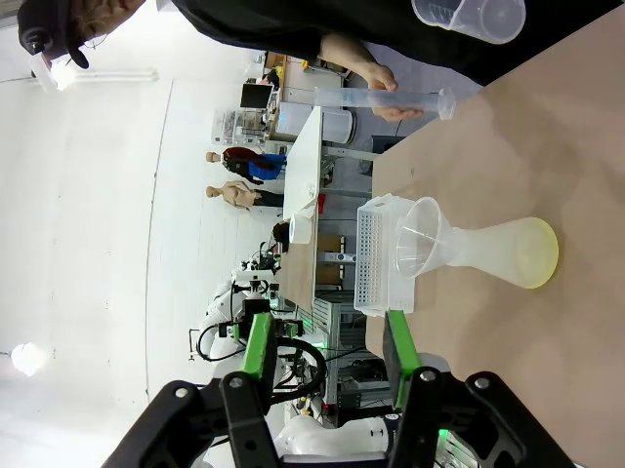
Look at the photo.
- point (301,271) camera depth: 204.6 cm
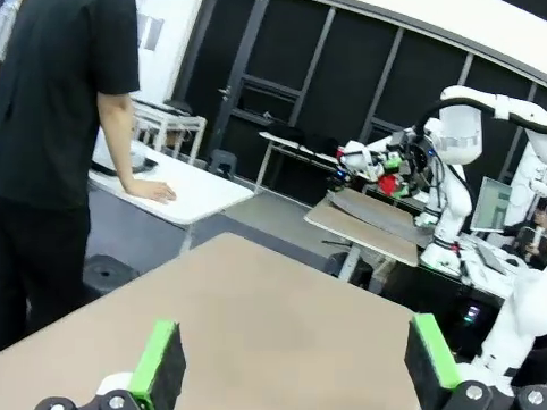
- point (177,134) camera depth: 433.3 cm
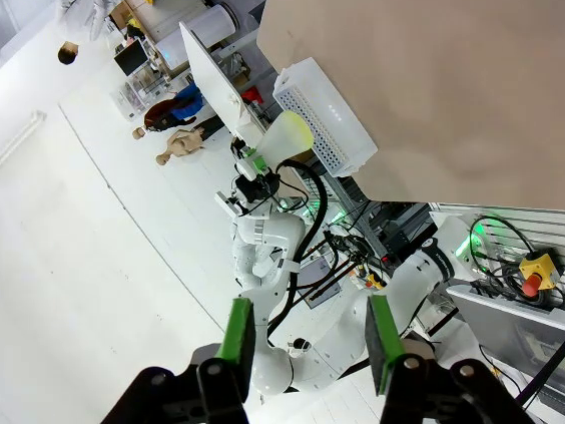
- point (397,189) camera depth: 85.8 cm
